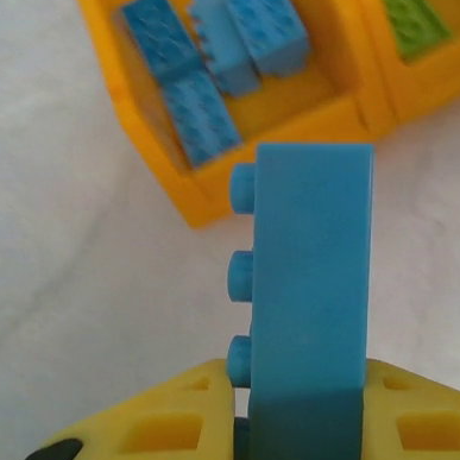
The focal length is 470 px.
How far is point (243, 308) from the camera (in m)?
0.251
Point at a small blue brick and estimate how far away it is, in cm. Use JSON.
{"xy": [222, 46], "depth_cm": 26.8}
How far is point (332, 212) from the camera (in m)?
0.075
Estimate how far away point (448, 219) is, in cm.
25.3
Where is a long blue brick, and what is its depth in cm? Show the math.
Position in the image: (307, 193)
Opposite edges: (253, 319), (367, 321)
Span in the image = √((367 - 253)² + (321 - 319)²) = 114 px
Actual span ≈ 1.8 cm
Distance from the camera = focal length · actual span / span in the image = 470 · 1.8 / 114 = 7.4 cm
